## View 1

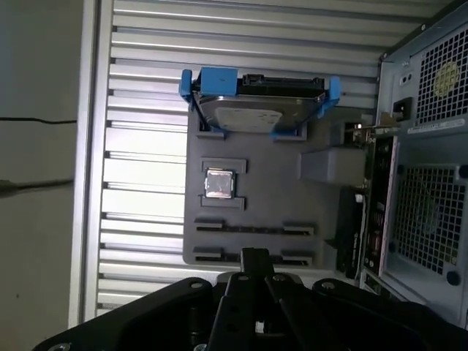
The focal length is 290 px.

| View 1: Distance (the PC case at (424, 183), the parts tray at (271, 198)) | 16.4 centimetres. |
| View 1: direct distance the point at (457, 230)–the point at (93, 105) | 40.5 centimetres. |
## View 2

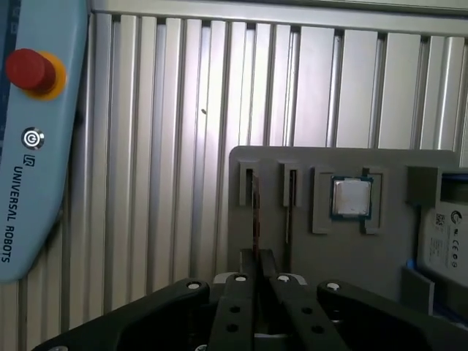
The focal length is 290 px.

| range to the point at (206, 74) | 25.7 centimetres. |
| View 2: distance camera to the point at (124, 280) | 26.6 centimetres. |
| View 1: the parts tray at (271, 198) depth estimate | 36.2 centimetres. |
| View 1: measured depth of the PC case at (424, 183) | 26.4 centimetres. |
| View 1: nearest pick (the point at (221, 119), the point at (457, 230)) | The point at (457, 230). |
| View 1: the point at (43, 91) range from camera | 115.4 centimetres. |
